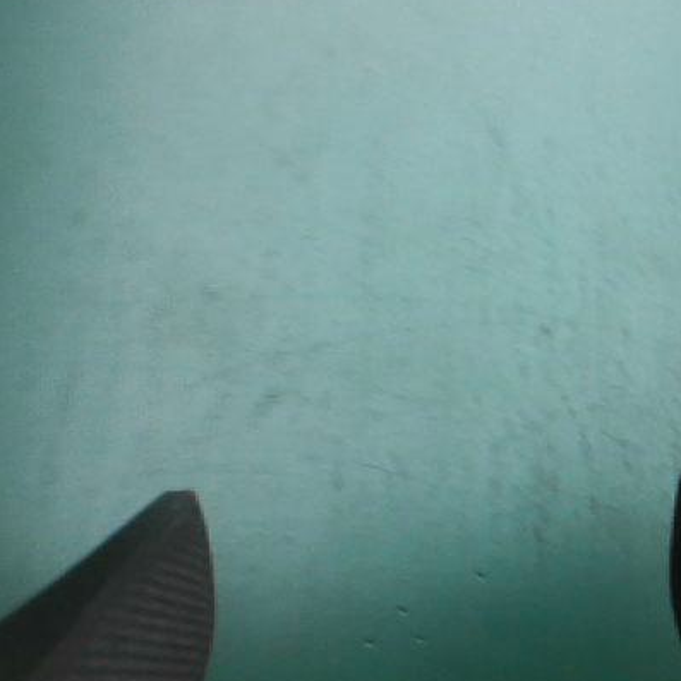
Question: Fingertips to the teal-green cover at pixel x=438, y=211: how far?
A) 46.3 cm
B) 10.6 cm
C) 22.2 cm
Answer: C

